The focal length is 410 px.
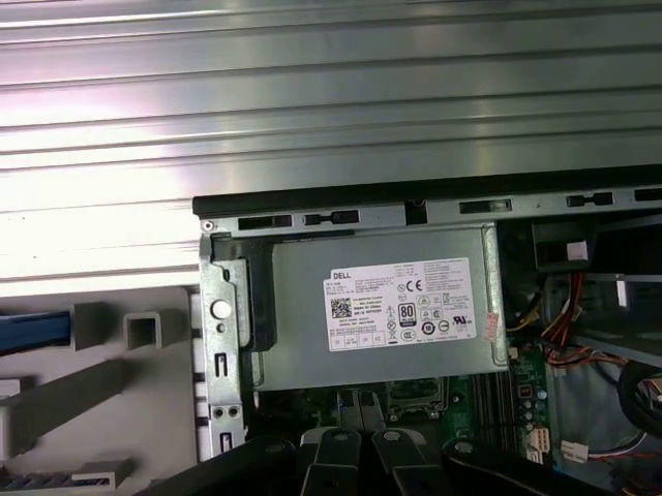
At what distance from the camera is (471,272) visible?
0.215 m

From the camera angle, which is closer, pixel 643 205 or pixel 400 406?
pixel 643 205

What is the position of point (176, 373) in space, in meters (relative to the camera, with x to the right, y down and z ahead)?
(-0.138, 0.107, 0.364)

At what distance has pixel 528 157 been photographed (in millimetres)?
380

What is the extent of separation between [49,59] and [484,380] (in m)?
0.494

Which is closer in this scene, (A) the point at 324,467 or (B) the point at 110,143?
(A) the point at 324,467

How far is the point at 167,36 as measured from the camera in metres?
0.384

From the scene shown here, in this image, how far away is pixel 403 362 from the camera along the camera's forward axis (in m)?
0.213

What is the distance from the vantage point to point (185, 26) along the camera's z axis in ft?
1.260

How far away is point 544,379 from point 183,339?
1.047 feet

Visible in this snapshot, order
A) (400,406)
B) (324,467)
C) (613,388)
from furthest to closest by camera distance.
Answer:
(613,388)
(400,406)
(324,467)

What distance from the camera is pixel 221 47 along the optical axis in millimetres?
383

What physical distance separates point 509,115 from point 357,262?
265 millimetres

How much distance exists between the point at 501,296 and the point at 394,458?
0.451 ft

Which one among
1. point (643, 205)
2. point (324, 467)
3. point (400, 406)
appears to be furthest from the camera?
point (400, 406)

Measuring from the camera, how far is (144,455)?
360 mm

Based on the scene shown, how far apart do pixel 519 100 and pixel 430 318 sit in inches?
10.87

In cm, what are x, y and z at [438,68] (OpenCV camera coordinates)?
(10.1, -17.5, 38.4)

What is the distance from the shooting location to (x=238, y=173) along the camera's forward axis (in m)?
0.378

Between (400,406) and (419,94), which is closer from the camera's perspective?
(400,406)

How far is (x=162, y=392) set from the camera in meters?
0.363

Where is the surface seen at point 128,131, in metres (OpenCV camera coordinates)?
(-0.189, -0.114, 0.379)

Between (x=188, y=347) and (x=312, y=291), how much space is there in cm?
20.3
